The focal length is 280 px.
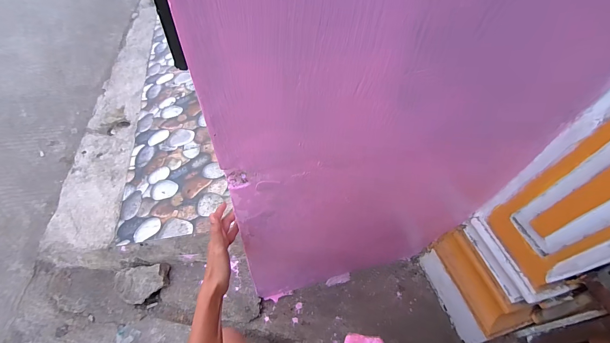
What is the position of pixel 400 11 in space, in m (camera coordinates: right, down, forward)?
(0.089, -0.148, 0.262)

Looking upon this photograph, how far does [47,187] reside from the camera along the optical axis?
103.3 centimetres

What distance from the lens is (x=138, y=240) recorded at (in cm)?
85.6

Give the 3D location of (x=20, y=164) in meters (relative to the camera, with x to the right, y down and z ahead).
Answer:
(-1.077, -0.027, 1.072)

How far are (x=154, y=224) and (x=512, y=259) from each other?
98.7cm

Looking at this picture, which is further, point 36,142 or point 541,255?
point 36,142

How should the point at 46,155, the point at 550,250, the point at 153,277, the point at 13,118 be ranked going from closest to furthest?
the point at 550,250 < the point at 153,277 < the point at 46,155 < the point at 13,118

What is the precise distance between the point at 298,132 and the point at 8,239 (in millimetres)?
1106

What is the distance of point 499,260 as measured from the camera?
69.8 centimetres

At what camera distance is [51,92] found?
132.6 centimetres

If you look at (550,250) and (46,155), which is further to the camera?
(46,155)

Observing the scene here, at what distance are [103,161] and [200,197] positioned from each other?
1.562 feet

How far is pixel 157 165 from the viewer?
1026 millimetres

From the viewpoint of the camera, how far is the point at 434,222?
86.4cm

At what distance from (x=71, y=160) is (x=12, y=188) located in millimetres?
192

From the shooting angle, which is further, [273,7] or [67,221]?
[67,221]

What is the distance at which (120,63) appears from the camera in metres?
1.479

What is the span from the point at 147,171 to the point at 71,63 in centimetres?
94.5

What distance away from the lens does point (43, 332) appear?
77.4 cm

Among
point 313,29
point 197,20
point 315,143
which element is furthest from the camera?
point 315,143

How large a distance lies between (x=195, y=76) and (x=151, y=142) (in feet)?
3.198

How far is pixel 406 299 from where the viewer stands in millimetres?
883

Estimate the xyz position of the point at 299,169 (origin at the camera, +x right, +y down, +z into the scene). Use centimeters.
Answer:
(-0.7, -0.3, 41.4)
